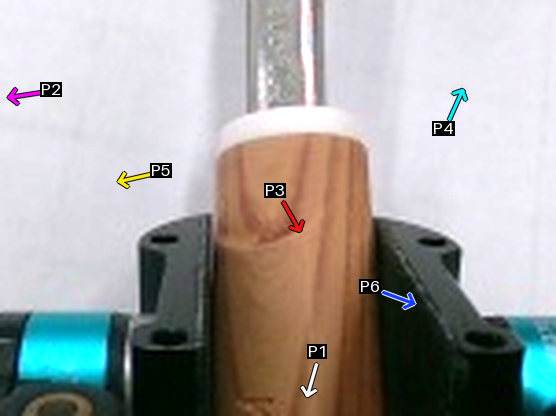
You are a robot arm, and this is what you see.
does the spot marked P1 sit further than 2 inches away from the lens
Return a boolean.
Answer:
true
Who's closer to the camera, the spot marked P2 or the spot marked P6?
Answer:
the spot marked P6
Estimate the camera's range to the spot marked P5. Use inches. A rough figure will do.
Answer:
approximately 5 inches
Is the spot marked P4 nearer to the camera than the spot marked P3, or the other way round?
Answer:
the spot marked P3
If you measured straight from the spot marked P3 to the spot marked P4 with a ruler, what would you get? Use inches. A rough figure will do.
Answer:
approximately 2 inches
